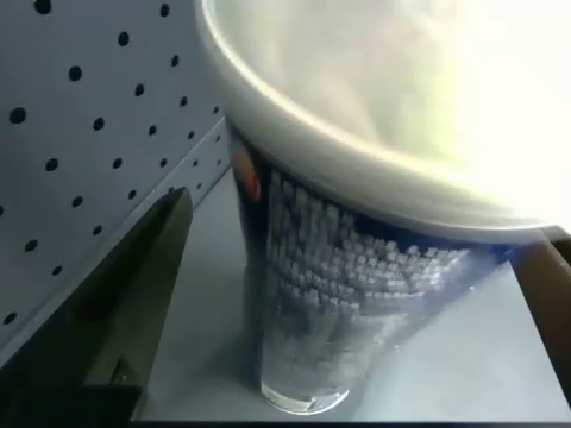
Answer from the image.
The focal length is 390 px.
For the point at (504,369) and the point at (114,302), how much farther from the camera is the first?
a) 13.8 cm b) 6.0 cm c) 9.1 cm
a) 13.8 cm
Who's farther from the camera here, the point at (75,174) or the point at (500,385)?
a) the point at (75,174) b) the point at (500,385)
b) the point at (500,385)
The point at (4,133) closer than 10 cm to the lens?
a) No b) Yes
a) No
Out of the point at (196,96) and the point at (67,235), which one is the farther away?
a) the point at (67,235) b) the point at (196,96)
b) the point at (196,96)
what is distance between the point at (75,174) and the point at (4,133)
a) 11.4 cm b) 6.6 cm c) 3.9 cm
c) 3.9 cm
